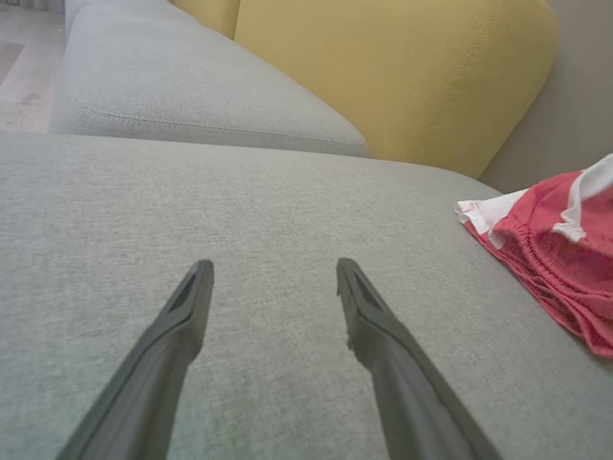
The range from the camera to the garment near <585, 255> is 24 cm.
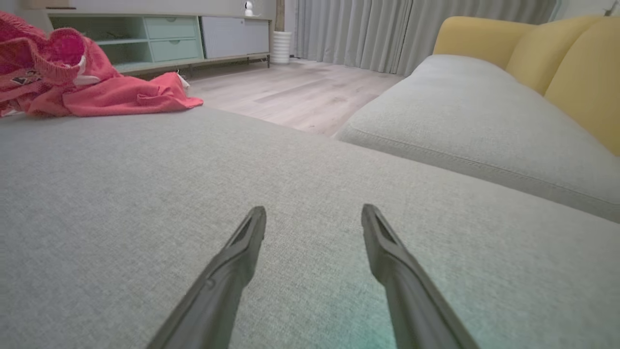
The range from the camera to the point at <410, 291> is 7 cm.
